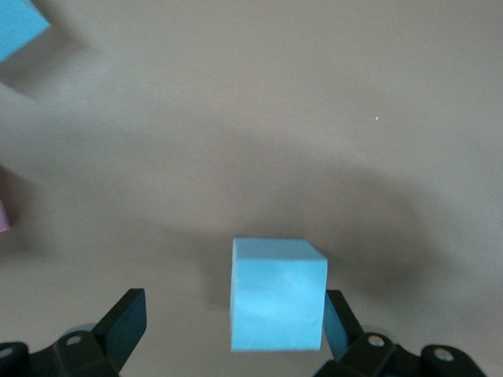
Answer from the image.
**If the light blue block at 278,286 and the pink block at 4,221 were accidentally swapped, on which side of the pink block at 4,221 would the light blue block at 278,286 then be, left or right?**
left

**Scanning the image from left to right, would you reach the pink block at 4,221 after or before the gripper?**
before

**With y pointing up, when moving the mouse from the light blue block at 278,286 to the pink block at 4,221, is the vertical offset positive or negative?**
positive

